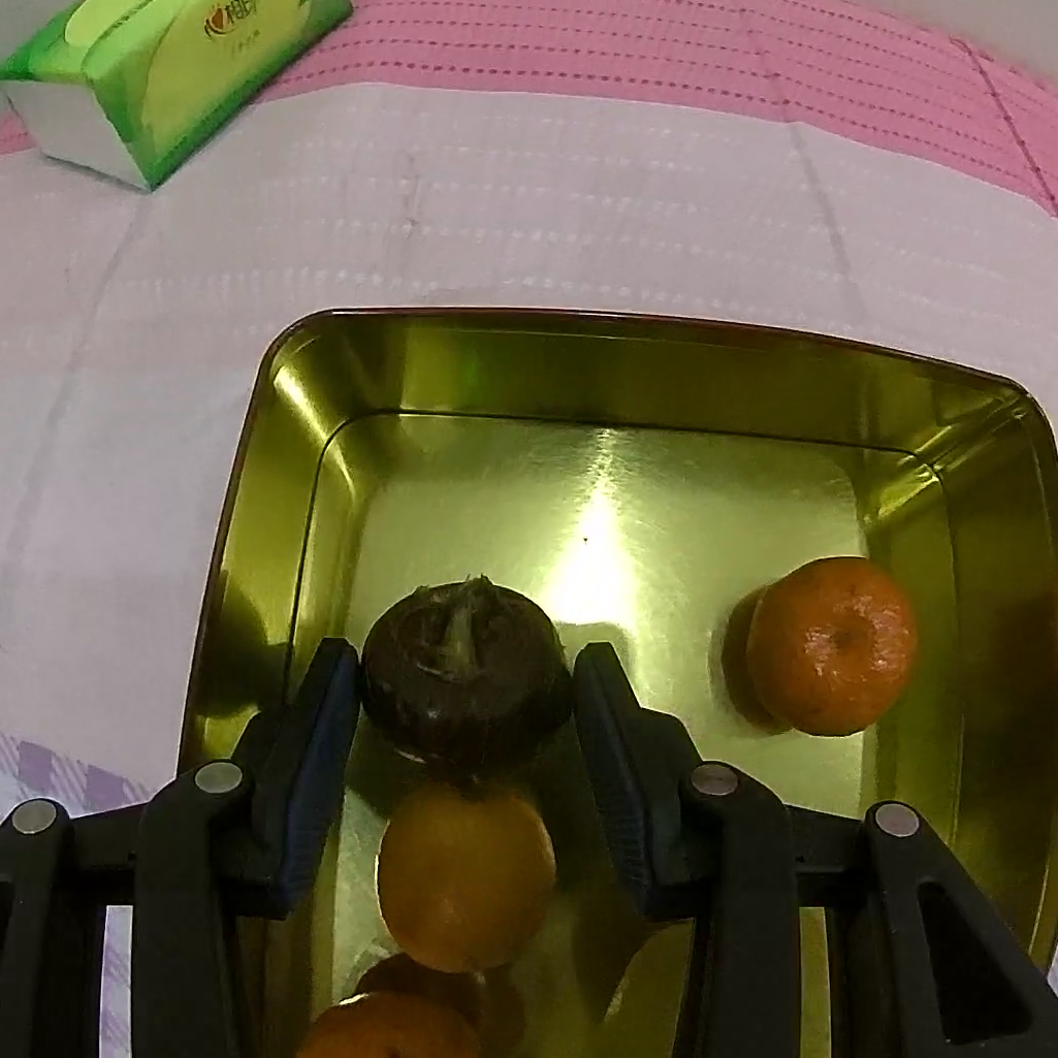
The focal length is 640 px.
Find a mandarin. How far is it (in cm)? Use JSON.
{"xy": [832, 644], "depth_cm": 10.8}
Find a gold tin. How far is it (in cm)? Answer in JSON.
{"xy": [624, 356], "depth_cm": 12.2}
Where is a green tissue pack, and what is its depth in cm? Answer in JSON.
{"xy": [178, 40], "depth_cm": 16.8}
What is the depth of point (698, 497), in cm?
15.0
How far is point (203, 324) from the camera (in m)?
0.178
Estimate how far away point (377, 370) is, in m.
0.137
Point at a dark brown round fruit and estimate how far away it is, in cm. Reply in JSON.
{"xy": [466, 680], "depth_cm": 10.8}
